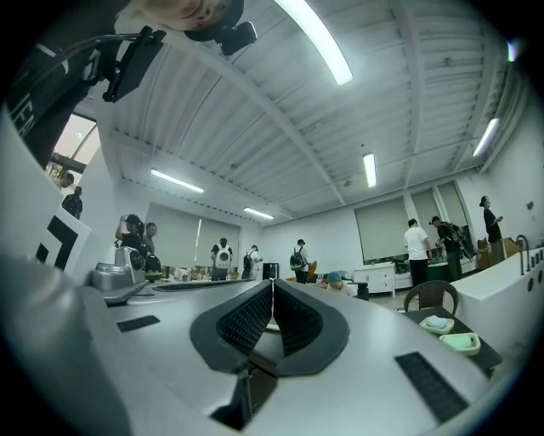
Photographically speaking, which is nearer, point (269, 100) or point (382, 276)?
point (269, 100)

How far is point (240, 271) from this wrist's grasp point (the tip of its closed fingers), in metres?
5.141

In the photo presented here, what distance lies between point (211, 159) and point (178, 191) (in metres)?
1.845

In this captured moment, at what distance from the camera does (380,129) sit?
1447 millimetres

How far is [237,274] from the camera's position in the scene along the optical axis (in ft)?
14.635

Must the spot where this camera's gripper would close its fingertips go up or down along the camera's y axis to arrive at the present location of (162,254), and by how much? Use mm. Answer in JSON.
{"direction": "down", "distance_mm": 1009}

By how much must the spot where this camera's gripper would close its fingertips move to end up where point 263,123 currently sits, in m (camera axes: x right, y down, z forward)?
(-0.131, -1.394, 1.486)

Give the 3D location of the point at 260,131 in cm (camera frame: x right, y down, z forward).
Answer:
(-19.6, -129.6, 171.3)

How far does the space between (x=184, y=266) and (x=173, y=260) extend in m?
0.404

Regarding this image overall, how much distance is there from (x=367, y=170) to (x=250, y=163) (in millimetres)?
2222

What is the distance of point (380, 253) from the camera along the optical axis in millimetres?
2871

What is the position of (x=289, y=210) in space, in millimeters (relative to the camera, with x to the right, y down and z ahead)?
(565, -251, 4528)

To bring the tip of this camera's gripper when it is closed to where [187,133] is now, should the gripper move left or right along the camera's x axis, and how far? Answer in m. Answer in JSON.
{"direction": "left", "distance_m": 1.352}

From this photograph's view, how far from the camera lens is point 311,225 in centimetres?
435.6

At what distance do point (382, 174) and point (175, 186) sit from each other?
5320mm

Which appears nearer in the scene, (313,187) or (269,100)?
(269,100)

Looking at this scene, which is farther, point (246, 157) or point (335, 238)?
point (335, 238)

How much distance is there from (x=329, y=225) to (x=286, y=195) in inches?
68.19

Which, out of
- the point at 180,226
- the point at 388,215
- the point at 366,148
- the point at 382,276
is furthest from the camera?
the point at 180,226

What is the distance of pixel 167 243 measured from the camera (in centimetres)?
314.0

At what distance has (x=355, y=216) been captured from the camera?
11.562 ft

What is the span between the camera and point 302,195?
3.544m

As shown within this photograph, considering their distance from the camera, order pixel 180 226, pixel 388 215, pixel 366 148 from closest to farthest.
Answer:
1. pixel 366 148
2. pixel 388 215
3. pixel 180 226

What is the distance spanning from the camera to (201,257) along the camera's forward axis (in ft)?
12.595

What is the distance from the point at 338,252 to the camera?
3577mm

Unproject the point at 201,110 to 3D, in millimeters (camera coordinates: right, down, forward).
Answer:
(-975, -1445, 1287)

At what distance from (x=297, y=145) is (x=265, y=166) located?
85.3cm
